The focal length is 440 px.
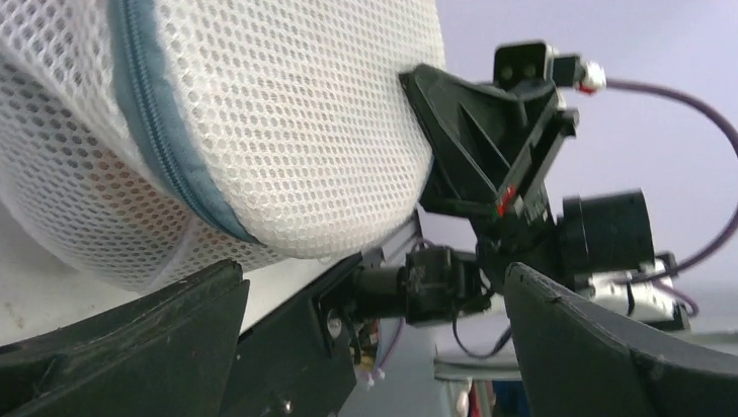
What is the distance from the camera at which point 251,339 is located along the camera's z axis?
350mm

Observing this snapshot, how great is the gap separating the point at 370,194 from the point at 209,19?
84 mm

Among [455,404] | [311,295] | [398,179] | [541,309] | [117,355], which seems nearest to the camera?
[117,355]

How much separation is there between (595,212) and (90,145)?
0.281 meters

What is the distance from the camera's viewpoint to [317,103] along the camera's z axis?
161mm

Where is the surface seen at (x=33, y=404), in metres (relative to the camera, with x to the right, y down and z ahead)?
(-0.047, 0.028, 0.062)

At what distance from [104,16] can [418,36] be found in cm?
13.2

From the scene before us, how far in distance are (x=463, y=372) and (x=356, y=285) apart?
0.394 meters

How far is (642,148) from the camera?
682mm

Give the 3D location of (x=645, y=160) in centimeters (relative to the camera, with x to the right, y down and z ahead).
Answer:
(44.7, -7.8, 68.6)

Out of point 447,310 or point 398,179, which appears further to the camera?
point 447,310

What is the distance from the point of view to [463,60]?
28.37 inches

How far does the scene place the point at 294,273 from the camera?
420 millimetres

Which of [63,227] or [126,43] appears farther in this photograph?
[63,227]

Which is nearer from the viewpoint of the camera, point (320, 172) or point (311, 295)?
point (320, 172)

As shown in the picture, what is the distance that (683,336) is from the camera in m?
0.468

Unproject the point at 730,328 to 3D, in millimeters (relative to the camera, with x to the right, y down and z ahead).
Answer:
(616, 204, 707)

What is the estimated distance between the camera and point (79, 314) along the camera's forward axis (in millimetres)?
231

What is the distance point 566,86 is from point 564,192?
470 millimetres

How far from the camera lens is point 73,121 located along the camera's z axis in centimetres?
13.6

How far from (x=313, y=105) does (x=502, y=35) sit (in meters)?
0.627

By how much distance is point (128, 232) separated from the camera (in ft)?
0.529

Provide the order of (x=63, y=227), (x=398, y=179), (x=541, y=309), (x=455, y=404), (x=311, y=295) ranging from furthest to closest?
1. (x=455, y=404)
2. (x=311, y=295)
3. (x=398, y=179)
4. (x=63, y=227)
5. (x=541, y=309)
